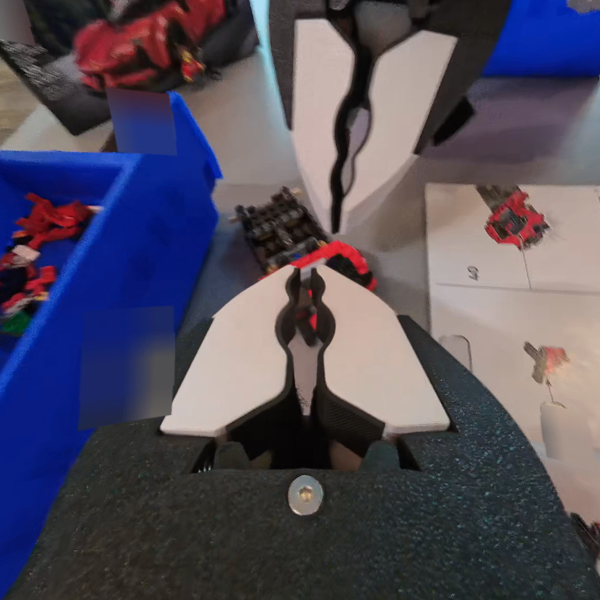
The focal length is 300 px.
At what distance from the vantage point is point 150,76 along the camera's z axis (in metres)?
0.343

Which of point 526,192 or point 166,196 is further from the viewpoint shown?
point 526,192

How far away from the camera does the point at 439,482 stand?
52 mm

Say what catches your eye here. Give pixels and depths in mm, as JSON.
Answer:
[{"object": "pale table", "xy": [251, 134], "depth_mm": 307}, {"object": "blue bin", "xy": [151, 241], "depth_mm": 163}, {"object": "open instruction booklet", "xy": [565, 318], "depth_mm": 178}]

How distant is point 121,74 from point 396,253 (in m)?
0.367

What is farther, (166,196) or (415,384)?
(166,196)

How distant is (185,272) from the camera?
0.679 ft

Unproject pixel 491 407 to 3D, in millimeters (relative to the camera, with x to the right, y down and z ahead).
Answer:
(44, 24, 67)

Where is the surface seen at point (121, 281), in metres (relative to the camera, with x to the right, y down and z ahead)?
(-0.086, -0.009, 0.146)

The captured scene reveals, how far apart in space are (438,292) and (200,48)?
37.8 centimetres

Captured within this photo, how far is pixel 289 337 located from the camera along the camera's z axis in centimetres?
10.7

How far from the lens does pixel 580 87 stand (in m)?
0.264

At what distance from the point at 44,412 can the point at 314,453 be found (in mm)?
125

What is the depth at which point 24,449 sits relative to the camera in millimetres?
112

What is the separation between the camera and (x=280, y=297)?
0.105 metres

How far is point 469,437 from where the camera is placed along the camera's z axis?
6.2cm

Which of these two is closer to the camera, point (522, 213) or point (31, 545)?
point (31, 545)

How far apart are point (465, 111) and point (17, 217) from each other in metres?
0.375
